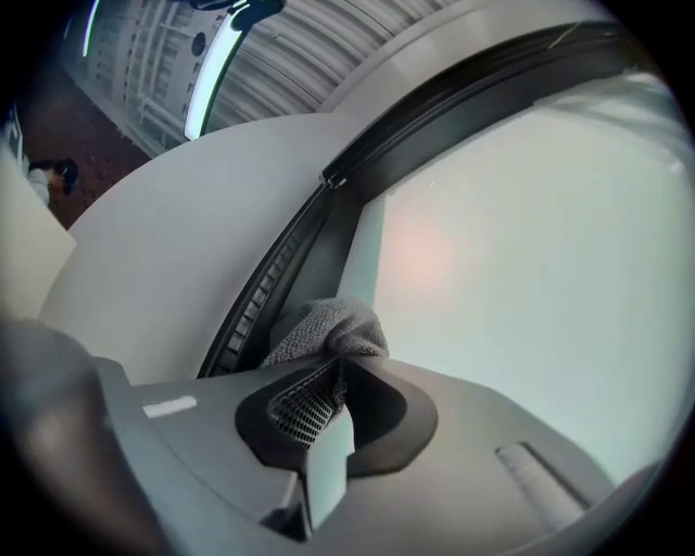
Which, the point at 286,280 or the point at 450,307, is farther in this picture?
the point at 286,280

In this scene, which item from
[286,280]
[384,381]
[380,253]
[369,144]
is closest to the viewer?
[384,381]

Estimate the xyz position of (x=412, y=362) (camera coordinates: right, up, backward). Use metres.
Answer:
(0.044, -0.058, -0.096)

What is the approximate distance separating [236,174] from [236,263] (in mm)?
187

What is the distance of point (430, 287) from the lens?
0.119 metres

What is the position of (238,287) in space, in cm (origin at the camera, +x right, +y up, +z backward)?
(-14.8, -1.7, -20.5)

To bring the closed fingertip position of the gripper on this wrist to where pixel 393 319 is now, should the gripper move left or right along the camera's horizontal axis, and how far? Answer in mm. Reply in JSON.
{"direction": "right", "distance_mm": 46}

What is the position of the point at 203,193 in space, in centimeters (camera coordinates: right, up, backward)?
(-22.9, 13.2, -20.1)

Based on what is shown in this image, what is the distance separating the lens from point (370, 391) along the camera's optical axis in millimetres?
78

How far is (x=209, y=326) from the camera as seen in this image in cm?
16.3

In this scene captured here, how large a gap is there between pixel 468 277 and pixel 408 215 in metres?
0.123

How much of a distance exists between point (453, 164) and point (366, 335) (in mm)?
252

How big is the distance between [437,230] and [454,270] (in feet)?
0.175

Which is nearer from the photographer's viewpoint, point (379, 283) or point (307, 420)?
point (307, 420)

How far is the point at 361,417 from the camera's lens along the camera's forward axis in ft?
0.274

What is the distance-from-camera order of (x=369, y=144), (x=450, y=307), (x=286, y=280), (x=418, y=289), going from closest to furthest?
(x=450, y=307) → (x=418, y=289) → (x=286, y=280) → (x=369, y=144)

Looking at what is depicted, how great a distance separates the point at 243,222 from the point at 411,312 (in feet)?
0.902

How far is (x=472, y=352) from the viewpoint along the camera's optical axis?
0.239ft

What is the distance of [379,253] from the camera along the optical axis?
195 mm

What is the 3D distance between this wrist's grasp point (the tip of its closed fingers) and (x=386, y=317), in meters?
0.053

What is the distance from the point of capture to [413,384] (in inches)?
2.56

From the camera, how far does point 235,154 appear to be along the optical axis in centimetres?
26.0

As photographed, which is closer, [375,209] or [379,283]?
[379,283]

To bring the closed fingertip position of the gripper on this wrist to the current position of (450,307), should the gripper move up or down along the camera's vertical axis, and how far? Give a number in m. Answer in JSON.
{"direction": "up", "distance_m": 0.031}

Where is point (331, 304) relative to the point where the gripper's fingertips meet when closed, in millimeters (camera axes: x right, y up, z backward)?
(-2, 33, -2)

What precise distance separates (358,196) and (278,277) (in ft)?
0.855

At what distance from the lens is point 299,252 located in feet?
0.604
